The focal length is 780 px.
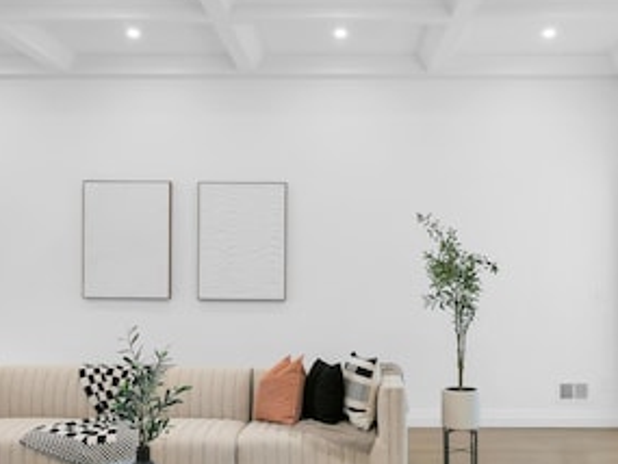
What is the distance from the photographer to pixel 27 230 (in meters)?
6.80

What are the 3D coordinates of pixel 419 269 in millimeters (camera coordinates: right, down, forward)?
(944, 328, 6564)

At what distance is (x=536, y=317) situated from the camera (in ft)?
21.3

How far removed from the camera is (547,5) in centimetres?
509

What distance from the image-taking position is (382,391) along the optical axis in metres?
4.58

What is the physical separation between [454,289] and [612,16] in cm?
206

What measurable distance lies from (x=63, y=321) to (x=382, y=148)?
10.2 ft

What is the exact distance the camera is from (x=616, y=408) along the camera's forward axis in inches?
252

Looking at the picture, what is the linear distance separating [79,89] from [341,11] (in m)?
2.77

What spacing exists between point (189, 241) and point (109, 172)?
908mm

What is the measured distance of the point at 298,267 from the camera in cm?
663

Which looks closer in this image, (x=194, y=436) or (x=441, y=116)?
(x=194, y=436)

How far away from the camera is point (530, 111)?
6592 mm

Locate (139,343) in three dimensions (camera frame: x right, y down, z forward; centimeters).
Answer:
(-145, 97, 672)

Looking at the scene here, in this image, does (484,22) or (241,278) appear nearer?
(484,22)

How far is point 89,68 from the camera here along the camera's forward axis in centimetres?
671

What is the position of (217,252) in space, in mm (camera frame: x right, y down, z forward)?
(-766, 183, 6639)

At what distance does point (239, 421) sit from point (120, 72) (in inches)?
130

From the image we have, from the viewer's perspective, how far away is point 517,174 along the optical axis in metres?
6.56

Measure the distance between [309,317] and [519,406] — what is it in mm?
1936
